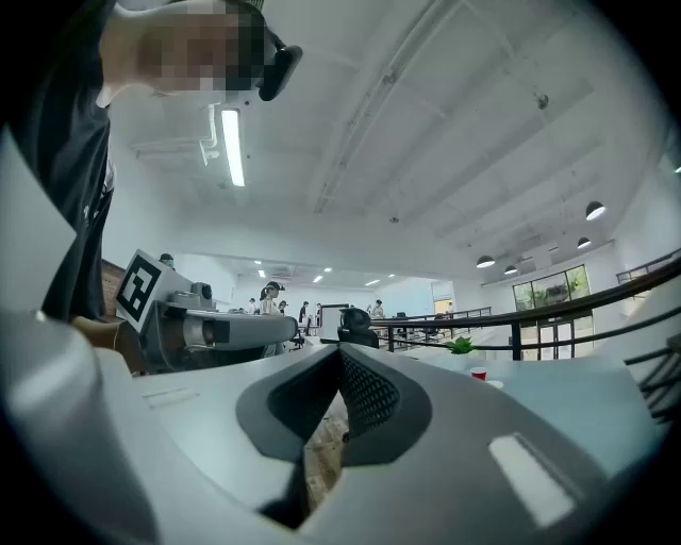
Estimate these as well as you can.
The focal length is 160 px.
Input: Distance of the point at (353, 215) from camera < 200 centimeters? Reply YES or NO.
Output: NO
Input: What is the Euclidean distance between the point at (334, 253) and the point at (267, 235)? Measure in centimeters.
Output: 155.4 centimeters
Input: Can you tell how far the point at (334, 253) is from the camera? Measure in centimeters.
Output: 376.1 centimeters
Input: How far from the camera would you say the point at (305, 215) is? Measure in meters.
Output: 3.631 meters
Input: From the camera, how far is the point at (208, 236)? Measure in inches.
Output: 109.3 inches
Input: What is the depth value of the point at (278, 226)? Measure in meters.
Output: 3.365 meters
